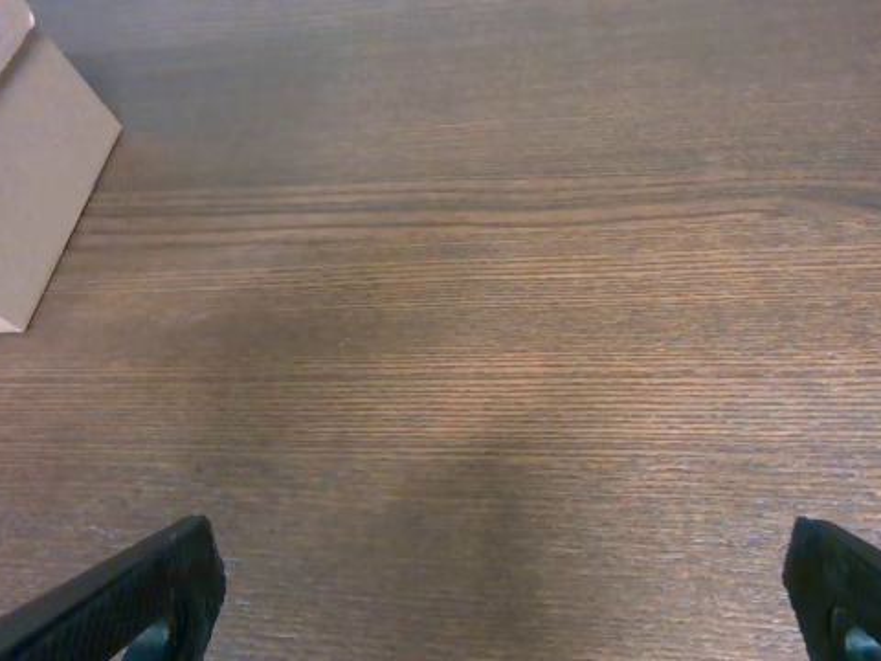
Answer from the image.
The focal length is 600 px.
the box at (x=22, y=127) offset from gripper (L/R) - left: 215 mm
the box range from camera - 259 mm
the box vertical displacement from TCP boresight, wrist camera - up: 44 mm
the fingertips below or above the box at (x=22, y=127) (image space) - below
